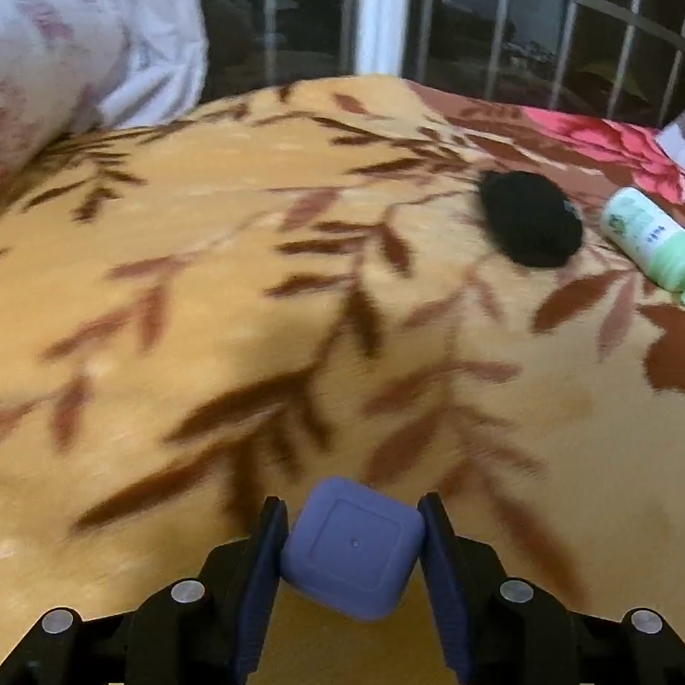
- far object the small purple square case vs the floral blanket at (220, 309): the floral blanket
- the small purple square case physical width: 2.9 centimeters
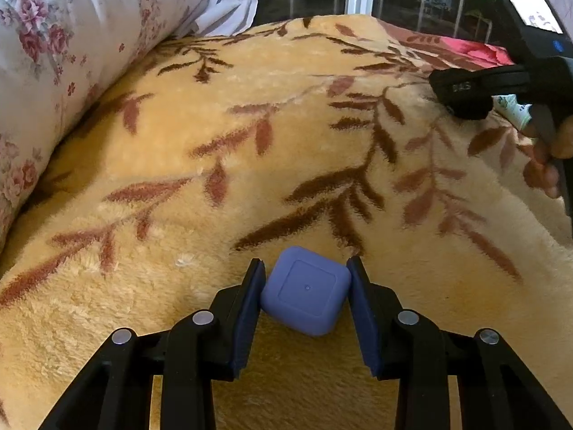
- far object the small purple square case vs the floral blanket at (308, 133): the floral blanket
